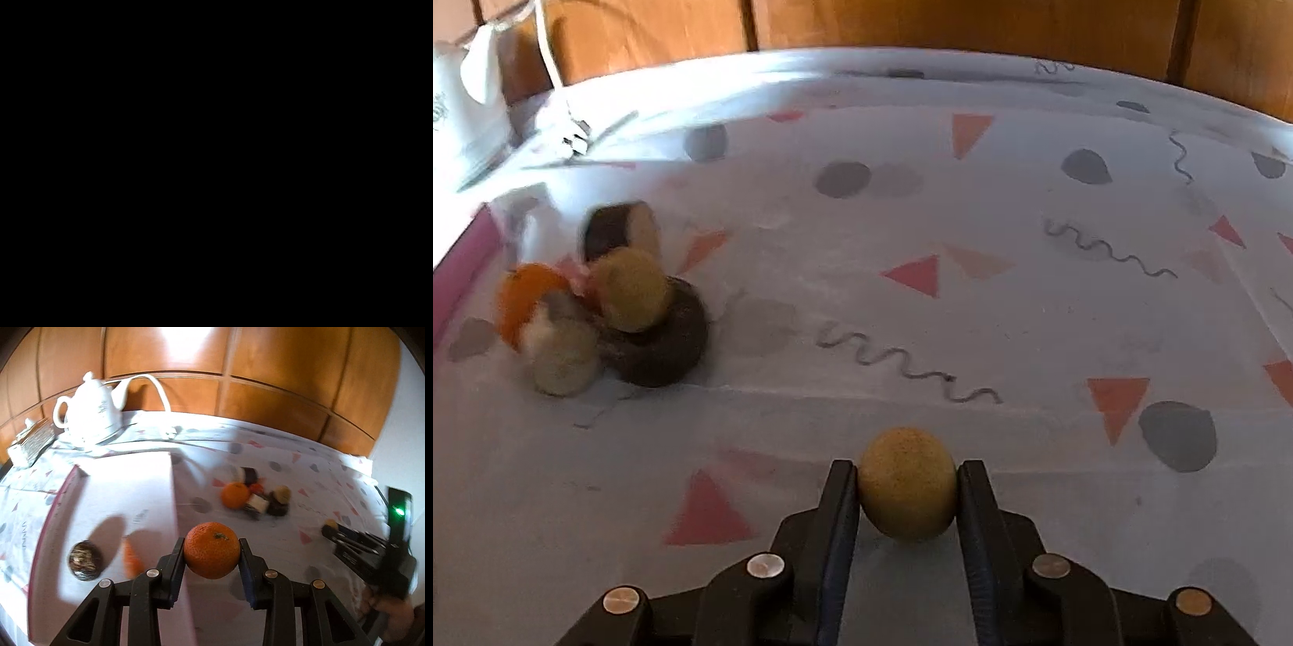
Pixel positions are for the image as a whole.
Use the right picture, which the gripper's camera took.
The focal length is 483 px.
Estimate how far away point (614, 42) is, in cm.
35.3
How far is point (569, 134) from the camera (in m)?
0.296
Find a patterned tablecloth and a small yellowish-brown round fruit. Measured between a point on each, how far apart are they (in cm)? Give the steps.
Patterned tablecloth: at (1073, 285), depth ≈ 19.5 cm
Small yellowish-brown round fruit: at (907, 492), depth ≈ 10.9 cm
Gap in the image plane ≈ 9.3 cm
Depth gap = 19.5 - 10.9 = 8.6 cm
Straight-line distance = √(gap in the image plane² + depth gap²) = √(9.3² + 8.6²) = 12.7 cm
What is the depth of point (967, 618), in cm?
10.8
